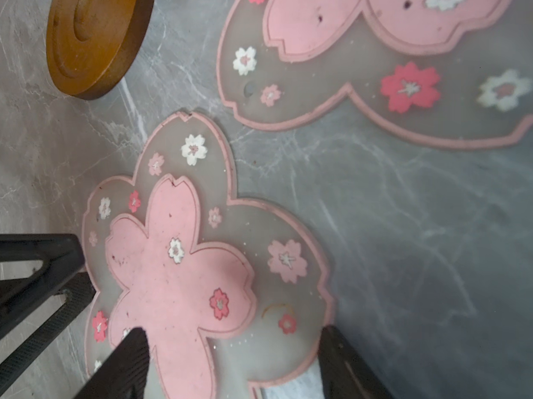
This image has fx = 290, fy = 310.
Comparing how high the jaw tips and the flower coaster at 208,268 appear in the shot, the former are lower.
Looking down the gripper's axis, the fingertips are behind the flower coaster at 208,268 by 34 millimeters.
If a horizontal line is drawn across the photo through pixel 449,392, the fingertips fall above it.
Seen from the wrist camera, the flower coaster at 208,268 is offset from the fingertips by 9 millimeters left.
